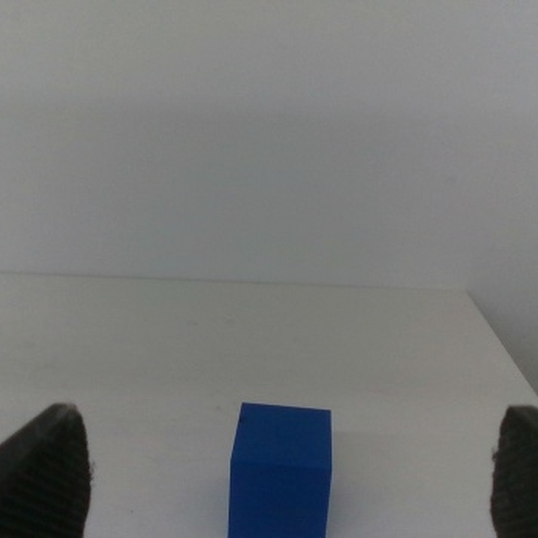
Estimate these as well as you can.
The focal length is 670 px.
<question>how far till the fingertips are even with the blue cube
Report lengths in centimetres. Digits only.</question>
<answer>17.1</answer>
